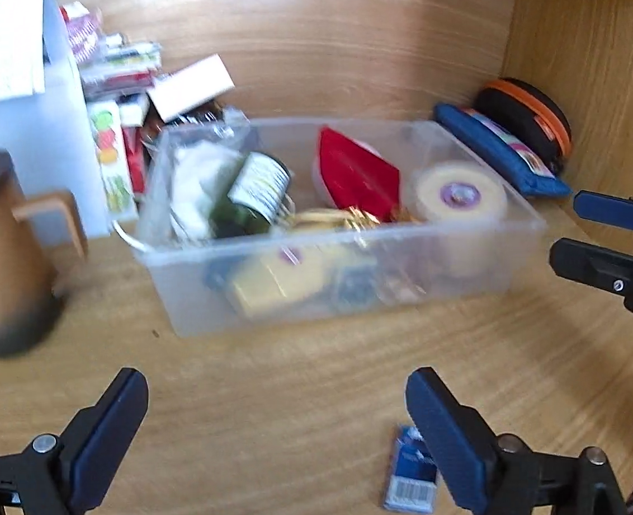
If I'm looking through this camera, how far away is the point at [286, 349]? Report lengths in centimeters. 20.1 centimeters
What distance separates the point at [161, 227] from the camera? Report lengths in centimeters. 18.5 centimeters
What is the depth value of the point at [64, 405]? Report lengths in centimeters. 14.6 centimeters
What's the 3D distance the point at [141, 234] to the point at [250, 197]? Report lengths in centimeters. 6.8 centimeters
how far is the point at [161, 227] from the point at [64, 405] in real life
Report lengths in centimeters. 12.4 centimeters
